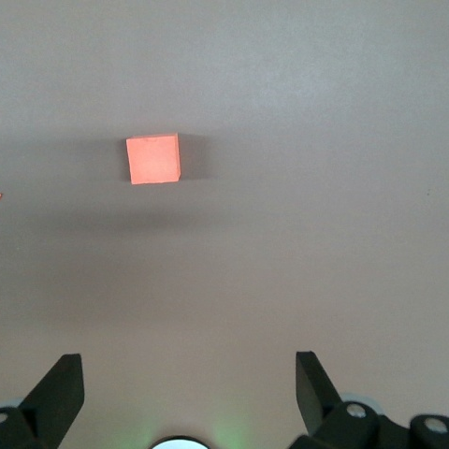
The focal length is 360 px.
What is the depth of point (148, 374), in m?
0.66
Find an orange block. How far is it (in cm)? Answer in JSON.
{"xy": [153, 158], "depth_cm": 46.8}
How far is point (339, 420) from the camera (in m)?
0.10
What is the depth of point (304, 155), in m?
0.53
